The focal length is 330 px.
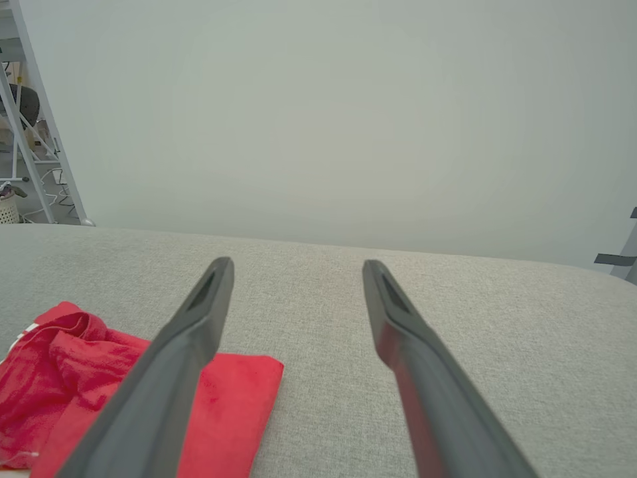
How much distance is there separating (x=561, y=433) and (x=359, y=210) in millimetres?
467

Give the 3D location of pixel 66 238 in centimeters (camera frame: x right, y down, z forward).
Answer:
(-38.6, 0.0, 45.9)

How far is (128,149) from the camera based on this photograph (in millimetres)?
686

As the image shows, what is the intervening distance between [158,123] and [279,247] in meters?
0.418

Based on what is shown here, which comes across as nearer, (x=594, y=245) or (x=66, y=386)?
(x=66, y=386)

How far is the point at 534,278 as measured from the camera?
42.2 centimetres

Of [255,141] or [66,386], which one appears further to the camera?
[255,141]

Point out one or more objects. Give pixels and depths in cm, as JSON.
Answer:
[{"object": "garment", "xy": [81, 392], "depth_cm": 19.6}]

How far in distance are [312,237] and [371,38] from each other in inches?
14.72

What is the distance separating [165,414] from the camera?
6.0cm

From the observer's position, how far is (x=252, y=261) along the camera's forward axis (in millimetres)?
415

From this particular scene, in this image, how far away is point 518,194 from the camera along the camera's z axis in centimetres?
59.0

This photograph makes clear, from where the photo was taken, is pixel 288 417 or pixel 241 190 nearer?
pixel 288 417

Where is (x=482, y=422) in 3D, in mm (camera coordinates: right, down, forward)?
(29, 33, 61)

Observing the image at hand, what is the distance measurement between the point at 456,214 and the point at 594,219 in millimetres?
221

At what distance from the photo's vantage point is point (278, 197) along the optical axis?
2.202ft

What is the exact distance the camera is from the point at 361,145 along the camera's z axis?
1.944ft

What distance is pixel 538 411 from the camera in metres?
0.247
